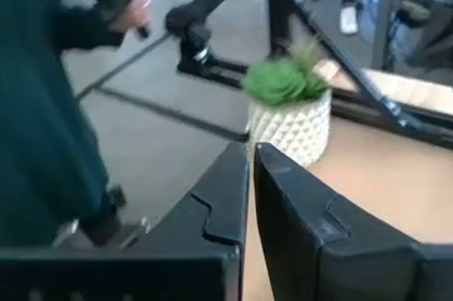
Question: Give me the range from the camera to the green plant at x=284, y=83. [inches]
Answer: 25.1

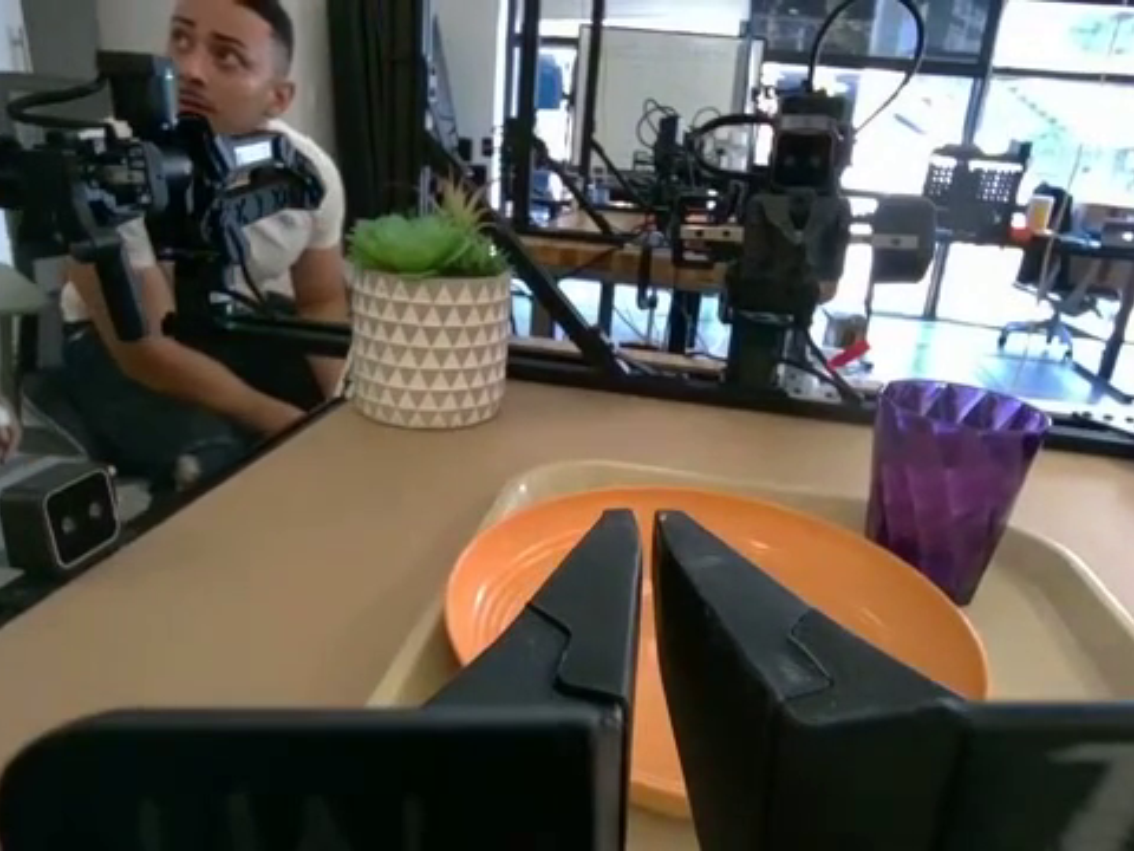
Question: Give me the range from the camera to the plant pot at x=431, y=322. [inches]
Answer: 24.5

